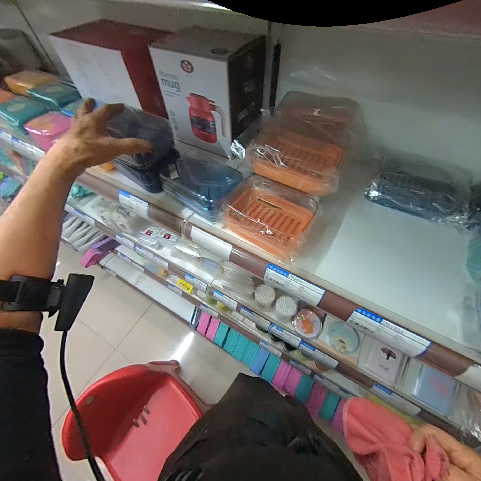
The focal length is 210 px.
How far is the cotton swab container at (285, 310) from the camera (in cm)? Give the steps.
Opposite edges: (285, 295), (285, 322)
True size ≈ 7.0 cm
Size in the image = 322 - 295 = 27 px
Distance = focal length * true size / size in the image = 210 * 7.0 / 27 = 54.4 cm
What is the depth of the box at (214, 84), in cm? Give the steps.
Opposite edges: (209, 29), (209, 151)
True size ≈ 25.6 cm
Size in the image = 151 - 29 = 122 px
Distance = focal length * true size / size in the image = 210 * 25.6 / 122 = 44.1 cm
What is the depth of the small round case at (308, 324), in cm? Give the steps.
Opposite edges: (292, 323), (322, 323)
True size ≈ 7.9 cm
Size in the image = 322 - 292 = 30 px
Distance = focal length * true size / size in the image = 210 * 7.9 / 30 = 55.3 cm
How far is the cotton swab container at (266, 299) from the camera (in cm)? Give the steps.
Opposite edges: (264, 283), (264, 311)
True size ≈ 7.2 cm
Size in the image = 311 - 283 = 28 px
Distance = focal length * true size / size in the image = 210 * 7.2 / 28 = 54.0 cm
